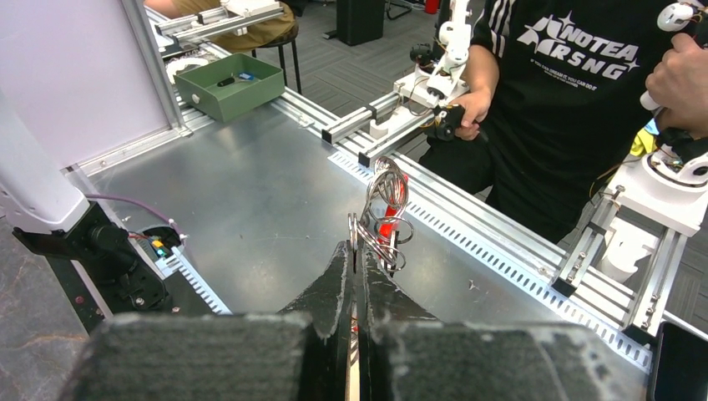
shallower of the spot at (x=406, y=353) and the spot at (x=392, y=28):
the spot at (x=406, y=353)
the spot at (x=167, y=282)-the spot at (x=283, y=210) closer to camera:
the spot at (x=167, y=282)
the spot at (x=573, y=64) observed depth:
0.683 m
